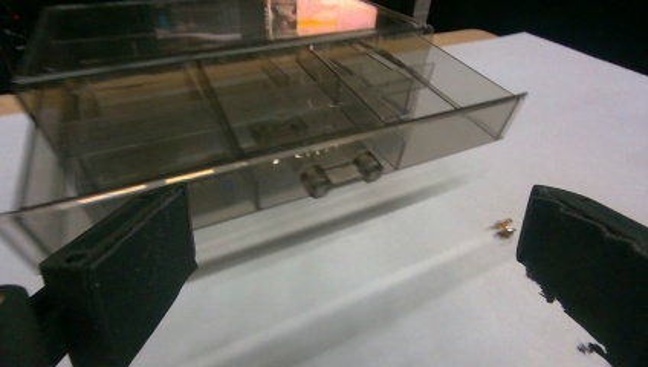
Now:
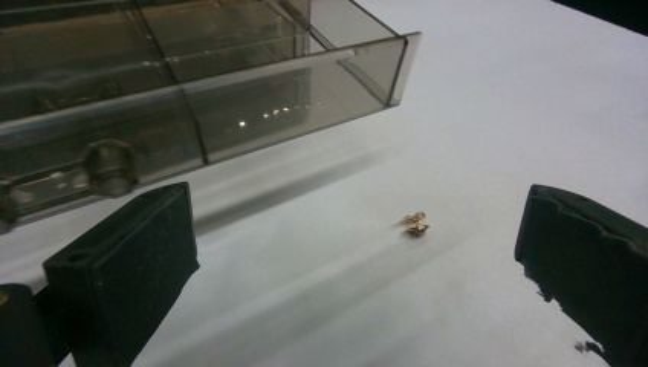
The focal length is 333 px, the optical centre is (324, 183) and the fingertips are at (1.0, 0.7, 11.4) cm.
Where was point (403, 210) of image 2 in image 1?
[492, 218]
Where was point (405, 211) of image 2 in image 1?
[496, 218]
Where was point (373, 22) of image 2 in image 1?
[489, 83]
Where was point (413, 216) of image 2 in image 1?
[503, 221]
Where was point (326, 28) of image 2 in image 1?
[444, 86]
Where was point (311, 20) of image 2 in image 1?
[430, 80]
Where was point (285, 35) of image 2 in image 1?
[400, 89]
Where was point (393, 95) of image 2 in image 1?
[501, 133]
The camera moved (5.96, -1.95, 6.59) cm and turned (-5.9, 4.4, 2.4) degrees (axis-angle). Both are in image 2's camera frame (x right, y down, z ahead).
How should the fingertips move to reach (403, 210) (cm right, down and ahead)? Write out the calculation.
Same point in image 1: (492, 218)
Lens distortion: small
With the camera's turn undone = (492, 218) rotated by (5.9, -4.4, -2.4) degrees = (461, 177)
Shift in x = 461 - 403 = 58 px
Pixels from centre = 461 - 324 = 137 px
Depth = (focal length · move right - pixels from centre · move ahead) / shift = (333 · 5.96 - 137 · 6.59) / 58 = (1984.68 - 902.83) / 58 = 1081.85 / 58 = 18.7 cm
Right of the camera = (x - centre x) · depth / focal length = (403 - 324) · 18.7 / 333 = 4.4 cm
Down from the camera = (y - centre y) · depth / focal length = (210 - 183) · 18.7 / 333 = 1.5 cm
From the fingertips = (right, down, depth) - fingertips = (4.4, 1.5, 18.7) - (1.0, 0.7, 11.4) = (3.4, 0.8, 7.3) cm
If I closed now, would that point be between the fingertips? no
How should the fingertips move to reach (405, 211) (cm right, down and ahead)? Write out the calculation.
Same point in image 1: (496, 218)
Lens distortion: small
With the camera's turn undone = (496, 218) rotated by (5.9, -4.4, -2.4) degrees = (465, 177)
Shift in x = 465 - 405 = 60 px
Pixels from centre = 465 - 324 = 141 px
Depth = (focal length · move right - pixels from centre · move ahead) / shift = (333 · 5.96 - 141 · 6.59) / 60 = (1984.68 - 929.19) / 60 = 1055.49 / 60 = 17.6 cm
Right of the camera = (x - centre x) · depth / focal length = (405 - 324) · 17.6 / 333 = 4.3 cm
Down from the camera = (y - centre y) · depth / focal length = (211 - 183) · 17.6 / 333 = 1.5 cm
From the fingertips = (right, down, depth) - fingertips = (4.3, 1.5, 17.6) - (1.0, 0.7, 11.4) = (3.3, 0.8, 6.2) cm
If I closed now, would that point be between the fingertips? no
